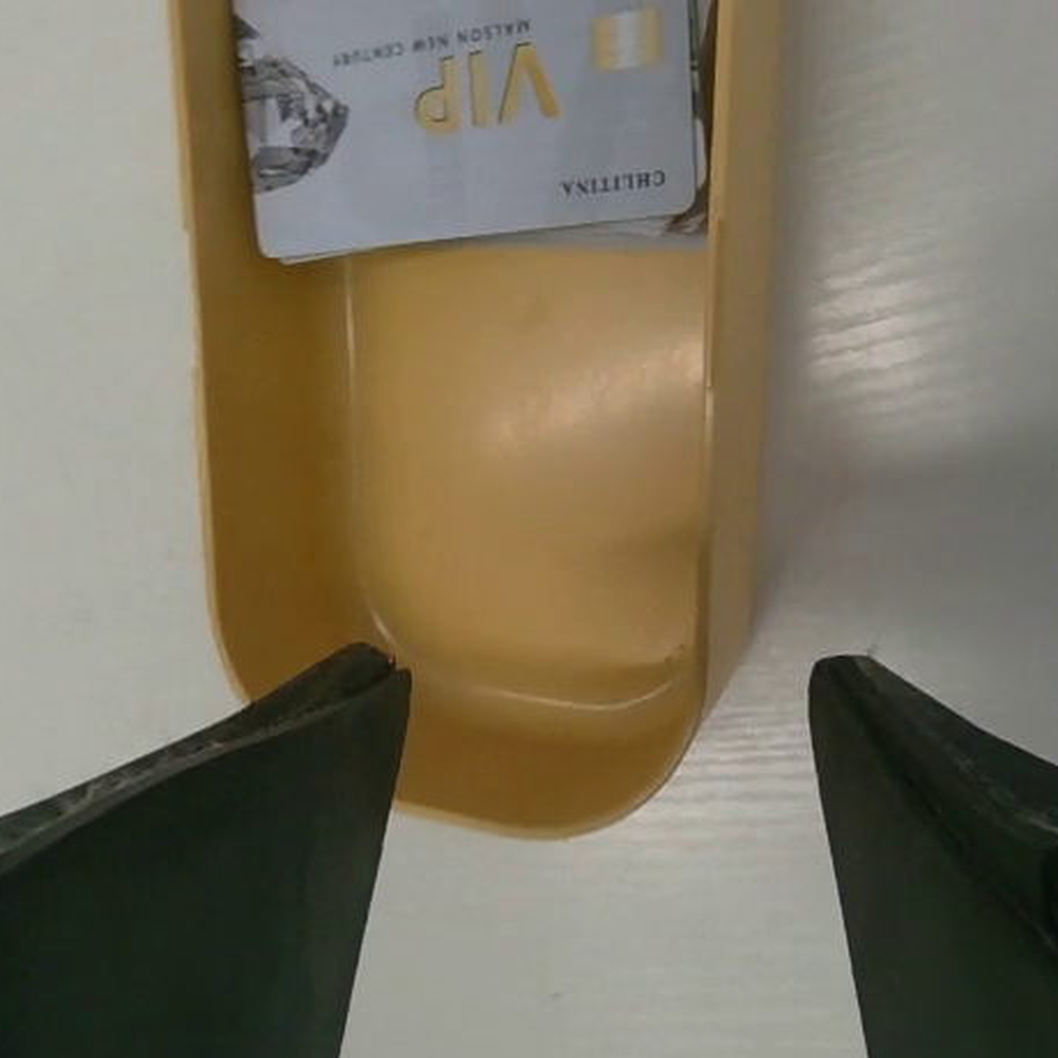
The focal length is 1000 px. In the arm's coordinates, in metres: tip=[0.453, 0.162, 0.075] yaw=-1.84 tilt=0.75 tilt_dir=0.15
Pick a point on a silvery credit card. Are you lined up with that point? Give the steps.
Silvery credit card: at (468, 116)
Spot straight below the gripper: (706, 586)
Offset right in the picture ≈ -0.038 m
Offset up in the picture ≈ 0.087 m
Picture right, in the arm's axes = (cos(yaw), sin(yaw)) = (cos(-1.84), sin(-1.84)) = (-0.266, -0.964)
Picture up, in the arm's axes = (-sin(yaw), cos(yaw)) = (0.964, -0.266)
Move = offset right × picture right + offset up × picture up = -0.038 × (-0.266, -0.964) + 0.087 × (0.964, -0.266) = (0.094, 0.013) m
New position = tip + move = (0.453, 0.162) + (0.094, 0.013) = (0.547, 0.175) m
Distance to move = √(0.094² + 0.013²) = 0.095 m
Lined up (within 0.02 m)? 0.095 ≥ 0.02, so no
